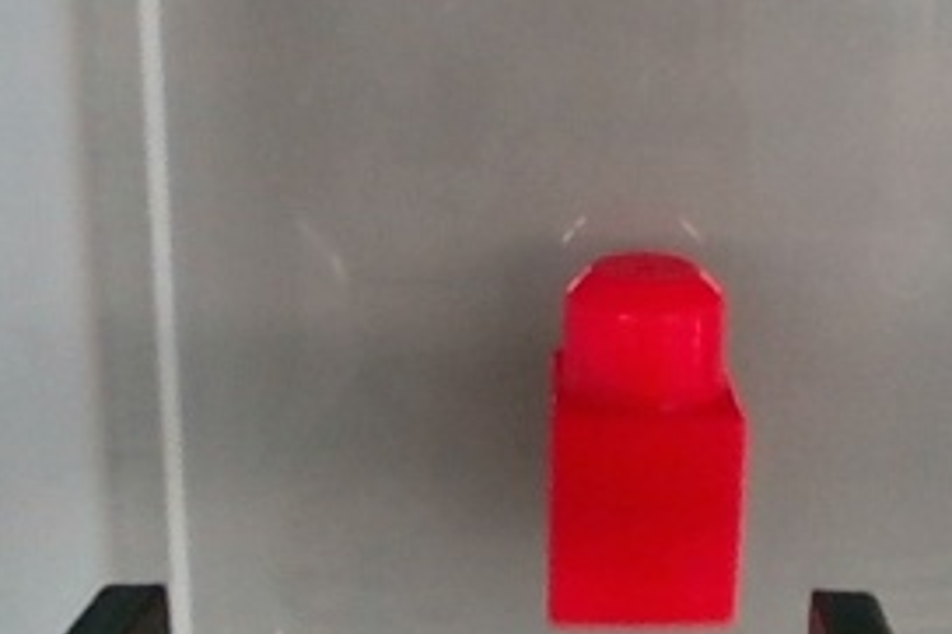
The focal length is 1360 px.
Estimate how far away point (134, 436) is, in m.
0.255
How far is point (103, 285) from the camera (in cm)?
24.8
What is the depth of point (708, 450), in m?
0.216
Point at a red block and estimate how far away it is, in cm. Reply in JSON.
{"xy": [649, 429], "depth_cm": 21.5}
